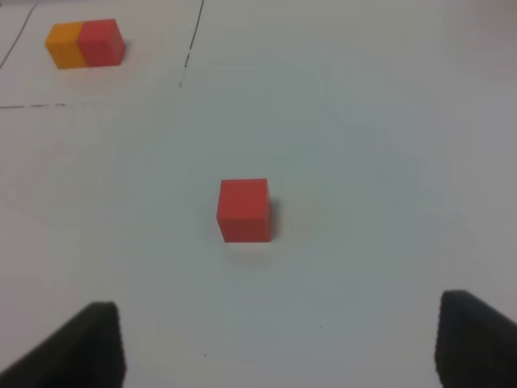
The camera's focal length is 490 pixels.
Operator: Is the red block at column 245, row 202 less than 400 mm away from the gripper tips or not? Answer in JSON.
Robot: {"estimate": true}
